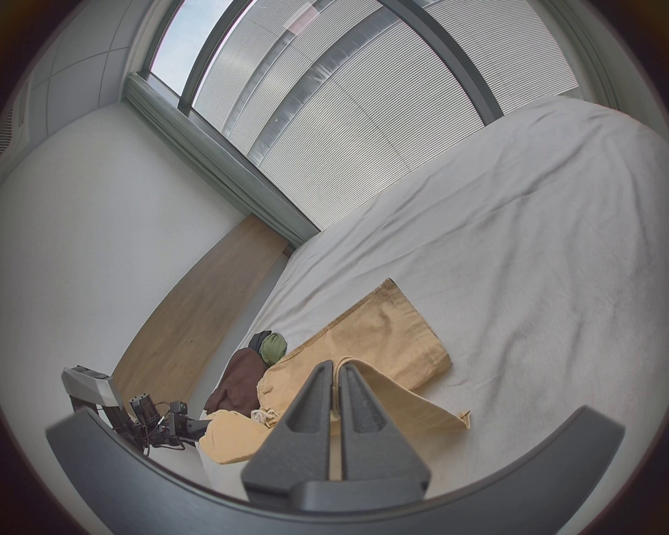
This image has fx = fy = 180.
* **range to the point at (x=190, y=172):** 1.12 metres
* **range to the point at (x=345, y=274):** 0.59 metres
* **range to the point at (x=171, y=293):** 0.77 metres
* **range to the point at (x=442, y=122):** 0.73 metres
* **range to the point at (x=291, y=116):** 0.91 metres
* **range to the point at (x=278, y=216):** 1.28 metres
